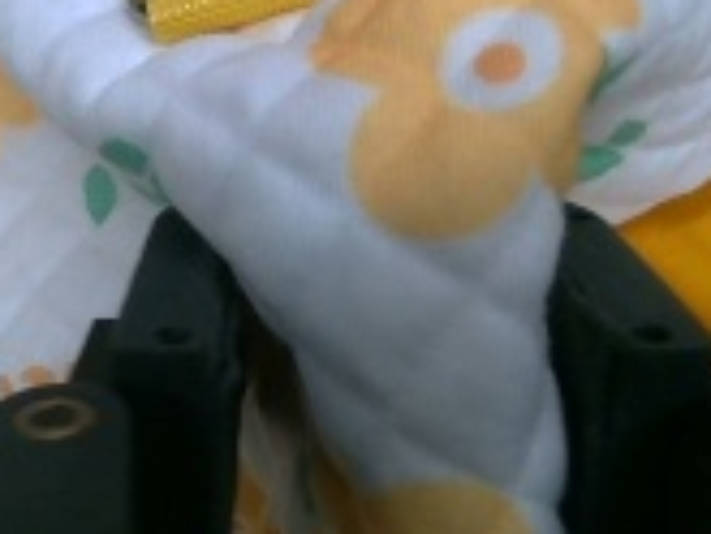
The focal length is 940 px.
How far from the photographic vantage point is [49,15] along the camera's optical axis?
0.093 metres

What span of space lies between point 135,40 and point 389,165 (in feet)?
0.117

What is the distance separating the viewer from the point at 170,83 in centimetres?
7.6

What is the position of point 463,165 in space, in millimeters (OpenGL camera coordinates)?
(8, 7, -69)

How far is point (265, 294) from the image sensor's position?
6.9 centimetres

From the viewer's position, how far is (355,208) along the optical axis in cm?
7.1

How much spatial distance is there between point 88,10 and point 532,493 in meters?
0.063

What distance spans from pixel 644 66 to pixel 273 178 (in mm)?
37

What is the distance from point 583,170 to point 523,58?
0.038 metres

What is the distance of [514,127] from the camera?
70 mm

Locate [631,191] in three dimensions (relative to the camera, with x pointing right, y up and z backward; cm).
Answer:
(3.3, 0.9, -11.6)

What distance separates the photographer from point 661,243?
149 mm

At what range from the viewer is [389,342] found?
0.069m

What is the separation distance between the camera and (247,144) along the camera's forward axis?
2.70 inches

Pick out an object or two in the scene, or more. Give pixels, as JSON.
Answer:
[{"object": "quilted white cloth", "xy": [6, 105]}]
